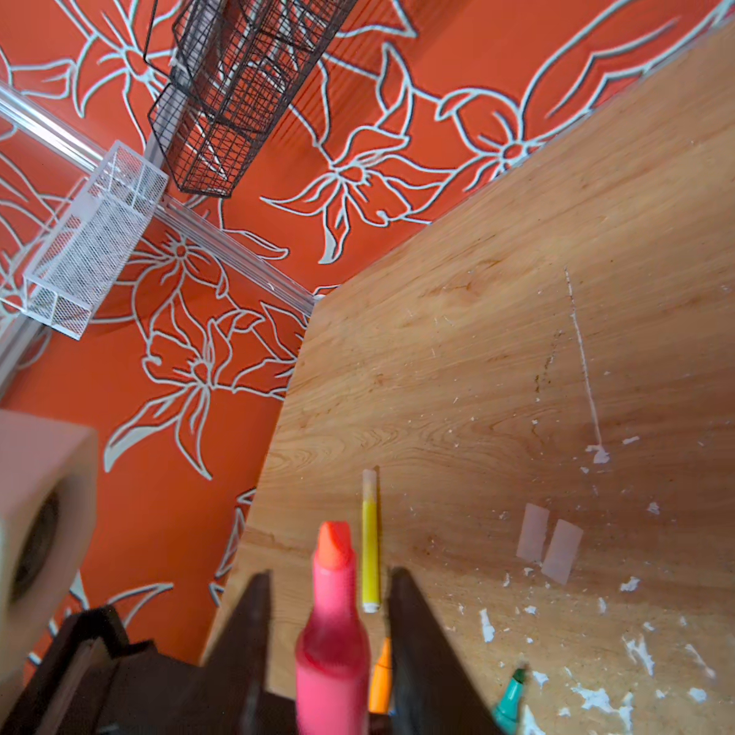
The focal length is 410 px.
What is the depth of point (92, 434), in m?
0.082
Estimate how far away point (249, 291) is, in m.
0.872
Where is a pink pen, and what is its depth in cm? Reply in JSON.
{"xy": [334, 641], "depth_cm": 7.9}
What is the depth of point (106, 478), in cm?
64.5
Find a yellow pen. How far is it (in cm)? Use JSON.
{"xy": [370, 544], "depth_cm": 41.8}
